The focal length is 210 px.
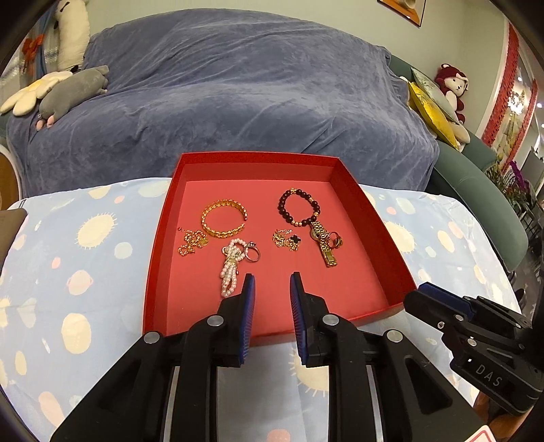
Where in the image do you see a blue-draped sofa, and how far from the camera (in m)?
(237,85), 0.744 m

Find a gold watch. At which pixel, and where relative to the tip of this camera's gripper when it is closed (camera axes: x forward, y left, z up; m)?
(322, 246), offset (0.118, -0.060, 0.013)

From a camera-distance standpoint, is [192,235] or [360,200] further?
[360,200]

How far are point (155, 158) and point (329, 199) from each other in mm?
624

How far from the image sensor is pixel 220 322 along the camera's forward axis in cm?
7.7

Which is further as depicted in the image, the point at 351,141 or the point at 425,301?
the point at 351,141

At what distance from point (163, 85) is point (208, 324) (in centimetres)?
106.9

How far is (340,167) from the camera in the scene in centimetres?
30.8

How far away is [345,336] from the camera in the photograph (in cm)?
6.9

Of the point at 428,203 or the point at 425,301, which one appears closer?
the point at 425,301

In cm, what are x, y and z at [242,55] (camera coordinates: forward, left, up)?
(77.3, 15.1, 85.1)

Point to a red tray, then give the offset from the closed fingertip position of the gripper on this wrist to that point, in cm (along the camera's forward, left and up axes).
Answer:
(160, 238), offset (4.9, 10.7, 2.6)

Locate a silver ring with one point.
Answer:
(253, 253)

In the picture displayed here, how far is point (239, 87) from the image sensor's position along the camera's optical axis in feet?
2.385

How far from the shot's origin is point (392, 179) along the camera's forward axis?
0.859 m

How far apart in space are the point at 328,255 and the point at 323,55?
1.231 meters

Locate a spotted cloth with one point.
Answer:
[85, 258]

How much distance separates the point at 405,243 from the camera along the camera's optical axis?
0.290m

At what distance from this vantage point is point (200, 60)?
0.728 m

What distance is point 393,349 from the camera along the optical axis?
58 millimetres

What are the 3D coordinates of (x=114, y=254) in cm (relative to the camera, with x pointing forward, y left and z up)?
(19.6, 18.7, -3.0)

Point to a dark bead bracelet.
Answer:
(299, 207)
